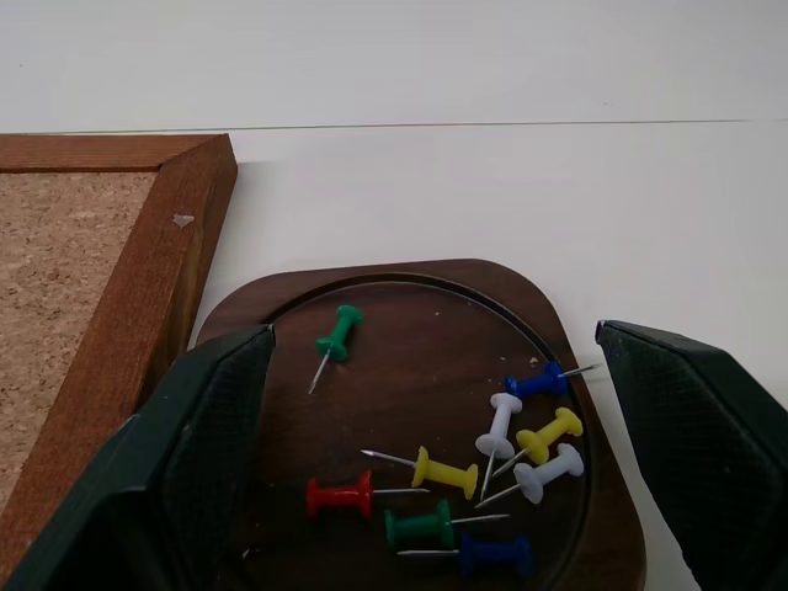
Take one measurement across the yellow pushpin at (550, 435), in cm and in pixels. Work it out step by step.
Real size ≈ 2.0 cm
Opposite edges: (506, 461), (579, 419)
Size in the image = √((579 − 506)² + (461 − 419)²) = 84 px
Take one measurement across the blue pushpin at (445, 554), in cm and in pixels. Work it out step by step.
Real size ≈ 2.7 cm
Opposite edges: (398, 553), (532, 556)
Size in the image = √((532 − 398)² + (556 − 553)²) = 134 px
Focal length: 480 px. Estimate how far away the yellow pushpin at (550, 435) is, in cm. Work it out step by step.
Depth = focal length × real size ÷ size in the image = 480 × 2.0 ÷ 84 = 11.4 cm
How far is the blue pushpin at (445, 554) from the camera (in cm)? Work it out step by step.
Depth = focal length × real size ÷ size in the image = 480 × 2.7 ÷ 134 = 9.7 cm
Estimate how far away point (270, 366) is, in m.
0.118
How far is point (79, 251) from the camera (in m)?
0.132
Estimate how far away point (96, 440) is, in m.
0.096
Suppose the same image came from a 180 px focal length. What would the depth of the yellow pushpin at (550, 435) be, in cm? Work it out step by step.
Depth = focal length × real size ÷ size in the image = 180 × 2.0 ÷ 84 = 4.3 cm
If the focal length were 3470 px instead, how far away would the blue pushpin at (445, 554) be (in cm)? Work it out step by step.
Depth = focal length × real size ÷ size in the image = 3470 × 2.7 ÷ 134 = 69.9 cm
